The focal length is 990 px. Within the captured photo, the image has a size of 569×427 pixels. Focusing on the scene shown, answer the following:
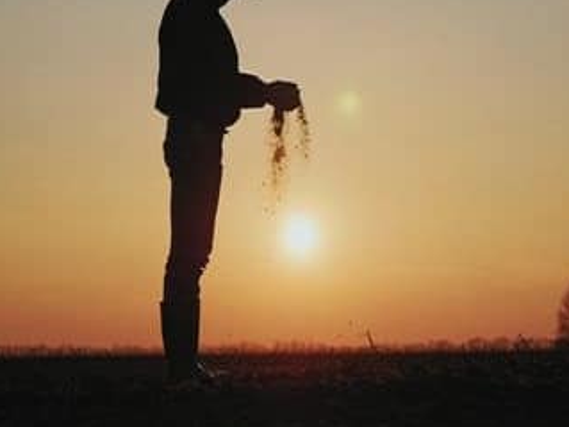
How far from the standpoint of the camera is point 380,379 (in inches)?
319

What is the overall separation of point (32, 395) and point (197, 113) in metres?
2.87

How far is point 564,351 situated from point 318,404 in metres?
7.56

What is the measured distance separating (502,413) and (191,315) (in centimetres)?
350

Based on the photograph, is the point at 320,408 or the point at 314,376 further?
the point at 314,376

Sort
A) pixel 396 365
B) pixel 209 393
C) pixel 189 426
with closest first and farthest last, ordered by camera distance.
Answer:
pixel 189 426
pixel 209 393
pixel 396 365

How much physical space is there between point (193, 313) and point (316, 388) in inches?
72.4

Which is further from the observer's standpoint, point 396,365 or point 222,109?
point 396,365

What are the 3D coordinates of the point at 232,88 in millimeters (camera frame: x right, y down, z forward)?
(-483, -1166, 9218)

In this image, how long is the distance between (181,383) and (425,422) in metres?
2.84

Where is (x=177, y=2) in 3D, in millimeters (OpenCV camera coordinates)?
(-991, -1949, 9133)

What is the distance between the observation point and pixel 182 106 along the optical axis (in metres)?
8.92

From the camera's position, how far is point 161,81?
903 centimetres

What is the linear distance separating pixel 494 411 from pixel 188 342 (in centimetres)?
339

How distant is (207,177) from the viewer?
9.04 m

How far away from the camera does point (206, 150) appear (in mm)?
9024

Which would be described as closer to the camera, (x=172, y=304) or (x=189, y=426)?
(x=189, y=426)

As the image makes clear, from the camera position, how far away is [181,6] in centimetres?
910

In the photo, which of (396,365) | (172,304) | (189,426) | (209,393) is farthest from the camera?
(396,365)

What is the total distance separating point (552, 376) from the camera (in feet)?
26.4

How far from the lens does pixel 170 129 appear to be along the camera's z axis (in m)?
9.06

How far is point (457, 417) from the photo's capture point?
600 cm

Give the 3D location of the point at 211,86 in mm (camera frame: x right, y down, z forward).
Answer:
(-667, -1157, 9023)
